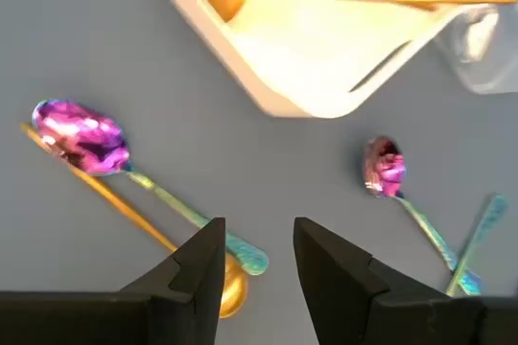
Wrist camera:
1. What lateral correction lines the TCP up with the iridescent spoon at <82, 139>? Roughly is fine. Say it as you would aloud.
left: eleven centimetres
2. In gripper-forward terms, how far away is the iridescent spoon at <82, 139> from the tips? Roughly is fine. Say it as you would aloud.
ten centimetres
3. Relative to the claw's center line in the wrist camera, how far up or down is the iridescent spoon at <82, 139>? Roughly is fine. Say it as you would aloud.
up: one centimetre
